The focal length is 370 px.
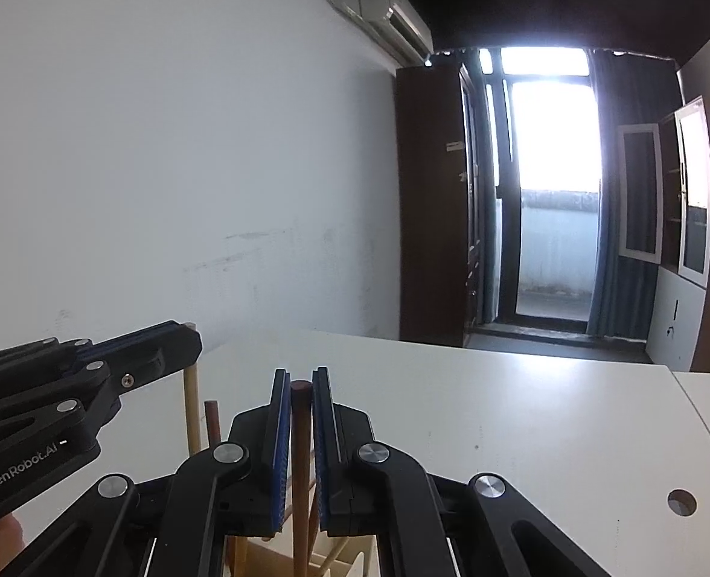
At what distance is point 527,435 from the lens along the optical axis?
0.519 m

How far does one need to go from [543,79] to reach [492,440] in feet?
9.961

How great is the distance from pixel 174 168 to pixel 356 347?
63.9 cm

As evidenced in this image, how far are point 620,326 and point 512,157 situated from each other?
1.597m

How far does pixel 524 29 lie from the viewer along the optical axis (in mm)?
2086

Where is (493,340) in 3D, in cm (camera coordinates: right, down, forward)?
(107.7, 39.3, 270.8)

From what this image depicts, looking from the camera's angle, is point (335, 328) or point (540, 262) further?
point (540, 262)

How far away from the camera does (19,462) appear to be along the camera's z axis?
0.054 m

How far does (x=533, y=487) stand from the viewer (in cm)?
40.5

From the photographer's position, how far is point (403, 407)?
2.077ft

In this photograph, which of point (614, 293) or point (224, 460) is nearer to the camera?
point (224, 460)

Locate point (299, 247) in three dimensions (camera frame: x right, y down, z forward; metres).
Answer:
(-0.199, -0.151, 1.331)

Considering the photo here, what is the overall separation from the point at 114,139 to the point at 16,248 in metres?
0.325

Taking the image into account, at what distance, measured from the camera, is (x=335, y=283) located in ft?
5.236

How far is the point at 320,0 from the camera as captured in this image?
1.307m

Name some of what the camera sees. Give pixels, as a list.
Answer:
- dark brown wooden chopstick (300, 479)

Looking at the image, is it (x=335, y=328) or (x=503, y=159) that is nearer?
(x=335, y=328)

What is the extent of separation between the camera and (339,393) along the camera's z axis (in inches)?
27.11
